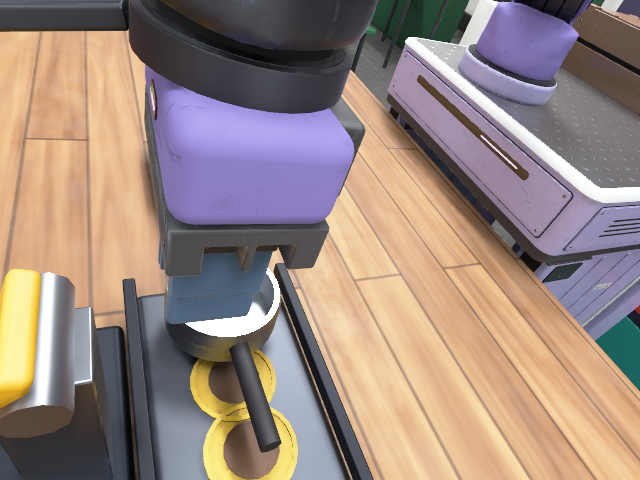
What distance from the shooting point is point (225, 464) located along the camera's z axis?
0.34 metres

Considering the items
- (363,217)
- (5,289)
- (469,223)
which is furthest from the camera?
(469,223)

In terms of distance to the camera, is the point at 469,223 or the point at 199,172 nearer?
the point at 199,172

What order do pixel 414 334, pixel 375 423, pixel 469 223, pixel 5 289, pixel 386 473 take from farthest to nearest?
pixel 469 223 > pixel 414 334 > pixel 375 423 > pixel 386 473 > pixel 5 289

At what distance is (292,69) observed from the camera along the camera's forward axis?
0.11m

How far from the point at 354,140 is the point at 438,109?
2.508ft

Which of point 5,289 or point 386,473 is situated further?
point 386,473

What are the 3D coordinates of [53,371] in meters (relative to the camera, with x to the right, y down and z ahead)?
(-0.130, 0.064, 0.202)

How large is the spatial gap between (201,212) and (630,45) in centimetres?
119.4

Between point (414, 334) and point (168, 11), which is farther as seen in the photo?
point (414, 334)

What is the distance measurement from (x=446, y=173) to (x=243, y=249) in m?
1.24

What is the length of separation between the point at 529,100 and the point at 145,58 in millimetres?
826

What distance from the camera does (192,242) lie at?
0.409 feet

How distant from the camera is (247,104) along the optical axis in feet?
0.37

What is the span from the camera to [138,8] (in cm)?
11.2

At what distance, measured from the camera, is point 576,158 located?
2.162ft

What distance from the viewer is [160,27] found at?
0.351ft

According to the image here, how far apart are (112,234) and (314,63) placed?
1.571ft

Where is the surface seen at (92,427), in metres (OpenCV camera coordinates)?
(-0.137, 0.113, 0.250)

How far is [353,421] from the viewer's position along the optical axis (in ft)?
1.41

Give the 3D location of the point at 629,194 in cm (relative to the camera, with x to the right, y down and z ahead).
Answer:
(46.1, -6.8, 61.9)

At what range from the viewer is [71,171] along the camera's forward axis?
1.912 ft

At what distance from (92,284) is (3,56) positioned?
57.1cm
